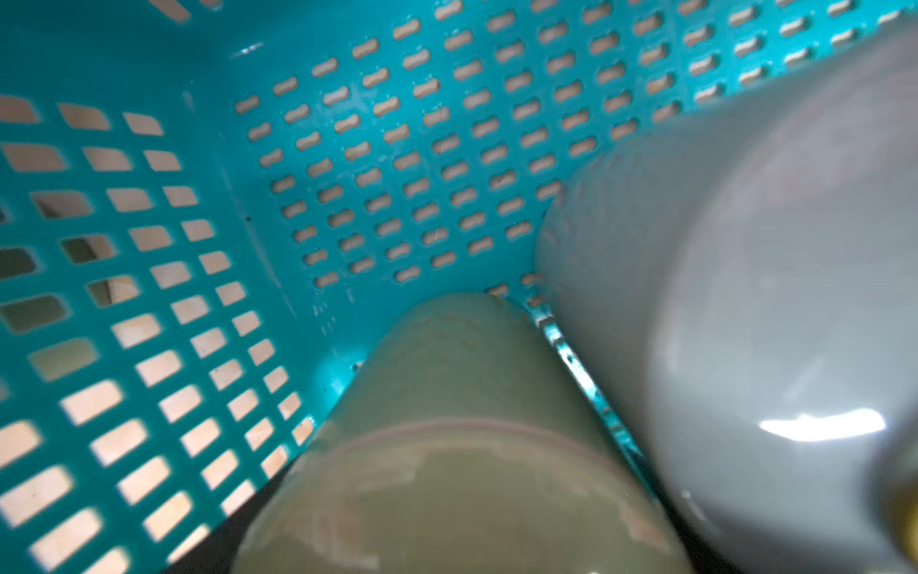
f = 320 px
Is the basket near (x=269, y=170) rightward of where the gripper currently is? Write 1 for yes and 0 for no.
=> 0
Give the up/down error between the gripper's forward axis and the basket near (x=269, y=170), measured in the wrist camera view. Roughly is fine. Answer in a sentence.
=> To bring the jaws onto the basket near (x=269, y=170) vertically in the wrist view, the gripper should travel 69 mm up.
